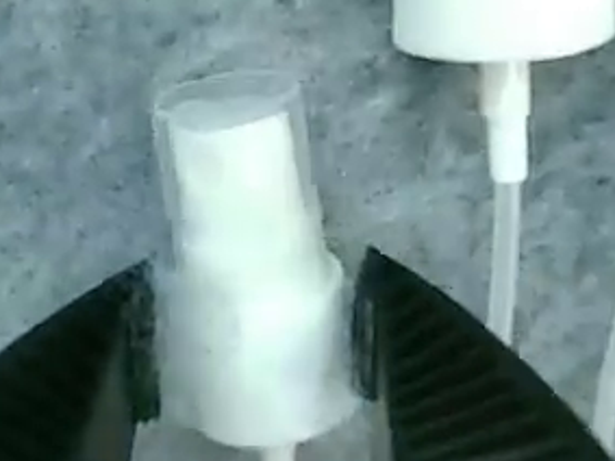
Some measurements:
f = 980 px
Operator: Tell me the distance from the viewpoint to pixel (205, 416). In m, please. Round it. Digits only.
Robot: 0.13
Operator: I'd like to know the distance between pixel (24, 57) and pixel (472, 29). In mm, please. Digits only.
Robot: 53
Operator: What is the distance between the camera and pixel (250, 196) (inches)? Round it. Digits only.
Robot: 4
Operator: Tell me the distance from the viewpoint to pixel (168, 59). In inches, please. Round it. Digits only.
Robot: 5
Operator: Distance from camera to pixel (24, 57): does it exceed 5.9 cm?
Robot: Yes
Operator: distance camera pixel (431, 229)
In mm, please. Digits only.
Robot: 130
